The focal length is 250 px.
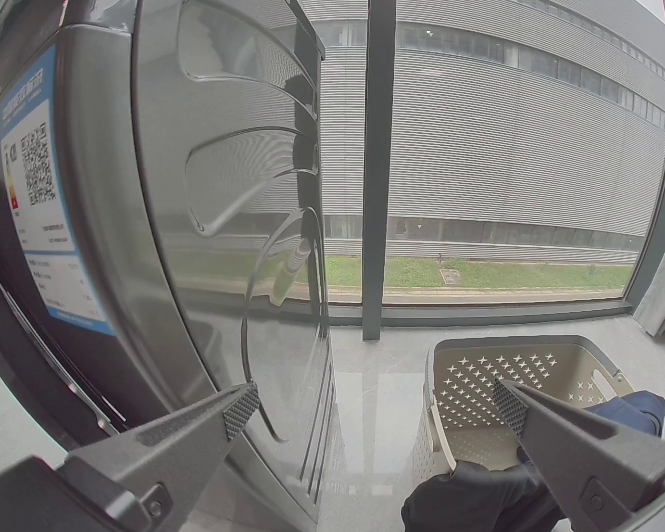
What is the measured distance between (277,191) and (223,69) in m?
0.122

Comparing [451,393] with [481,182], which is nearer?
[451,393]

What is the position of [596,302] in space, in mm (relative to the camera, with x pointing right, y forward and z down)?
(1332, 846, 203)

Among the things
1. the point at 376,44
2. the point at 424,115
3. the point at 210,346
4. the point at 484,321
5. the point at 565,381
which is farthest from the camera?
the point at 484,321

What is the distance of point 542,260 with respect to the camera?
0.833m

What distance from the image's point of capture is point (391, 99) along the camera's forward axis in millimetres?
543

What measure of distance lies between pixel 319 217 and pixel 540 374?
570 mm

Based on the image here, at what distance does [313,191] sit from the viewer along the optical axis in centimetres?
37.1

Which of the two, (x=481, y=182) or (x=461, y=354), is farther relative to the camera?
(x=481, y=182)

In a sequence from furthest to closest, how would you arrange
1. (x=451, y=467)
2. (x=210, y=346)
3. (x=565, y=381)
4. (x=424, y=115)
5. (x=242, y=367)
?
(x=424, y=115), (x=565, y=381), (x=451, y=467), (x=242, y=367), (x=210, y=346)

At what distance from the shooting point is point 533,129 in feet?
2.043

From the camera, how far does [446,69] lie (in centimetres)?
59.7

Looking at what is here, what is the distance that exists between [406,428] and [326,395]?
0.264 metres

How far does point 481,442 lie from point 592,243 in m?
1.001

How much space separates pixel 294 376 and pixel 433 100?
32.63 inches

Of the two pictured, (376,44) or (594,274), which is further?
(594,274)

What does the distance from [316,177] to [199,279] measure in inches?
11.87

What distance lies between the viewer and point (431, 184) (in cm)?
77.7

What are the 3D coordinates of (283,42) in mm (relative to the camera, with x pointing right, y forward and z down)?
(-55, 191, -214)

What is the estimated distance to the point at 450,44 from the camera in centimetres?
55.7

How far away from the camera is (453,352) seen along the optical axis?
41.4 cm

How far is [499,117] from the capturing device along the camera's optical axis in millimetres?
633

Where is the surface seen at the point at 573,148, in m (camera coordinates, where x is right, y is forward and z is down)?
(0.884, 0.611, -0.445)
